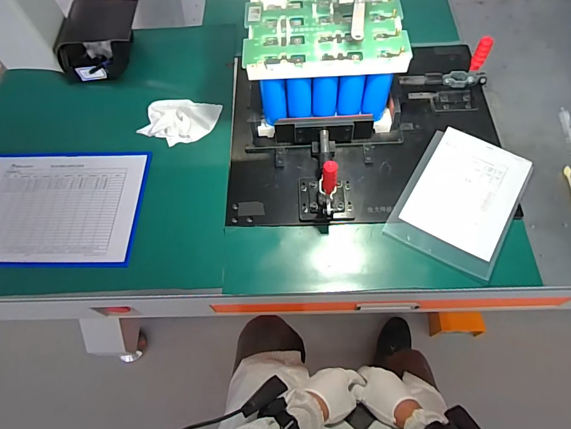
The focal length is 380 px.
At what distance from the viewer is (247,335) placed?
2.565 feet

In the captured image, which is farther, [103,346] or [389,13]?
[103,346]

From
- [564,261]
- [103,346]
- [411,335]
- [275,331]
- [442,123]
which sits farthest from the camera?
[411,335]

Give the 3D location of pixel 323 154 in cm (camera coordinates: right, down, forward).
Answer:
(6.2, -9.8, 62.8)

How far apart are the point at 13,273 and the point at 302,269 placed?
1.476ft

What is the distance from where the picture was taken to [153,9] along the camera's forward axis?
1436 mm

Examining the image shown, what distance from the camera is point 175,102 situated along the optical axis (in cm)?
74.0

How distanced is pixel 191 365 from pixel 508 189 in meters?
1.185

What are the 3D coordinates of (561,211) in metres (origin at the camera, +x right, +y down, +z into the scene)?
(0.440, -0.005, 0.610)

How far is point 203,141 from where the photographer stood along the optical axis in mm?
712

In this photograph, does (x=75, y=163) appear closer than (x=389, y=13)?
No

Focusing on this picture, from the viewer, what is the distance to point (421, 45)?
78.8 centimetres

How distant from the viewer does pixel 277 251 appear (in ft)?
2.010

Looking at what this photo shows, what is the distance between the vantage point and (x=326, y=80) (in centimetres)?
59.8

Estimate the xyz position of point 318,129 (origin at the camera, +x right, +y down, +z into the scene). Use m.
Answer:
(0.056, -0.145, 0.650)

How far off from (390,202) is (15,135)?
710 millimetres

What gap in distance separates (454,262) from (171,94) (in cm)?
60.5

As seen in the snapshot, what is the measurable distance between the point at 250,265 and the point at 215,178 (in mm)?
172

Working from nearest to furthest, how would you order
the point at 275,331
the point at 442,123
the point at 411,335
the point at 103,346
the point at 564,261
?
the point at 564,261 < the point at 442,123 < the point at 275,331 < the point at 103,346 < the point at 411,335

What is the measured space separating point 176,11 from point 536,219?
149.4cm

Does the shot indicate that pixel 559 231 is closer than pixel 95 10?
Yes

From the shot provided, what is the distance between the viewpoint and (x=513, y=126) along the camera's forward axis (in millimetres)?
688

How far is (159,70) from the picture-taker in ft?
2.649
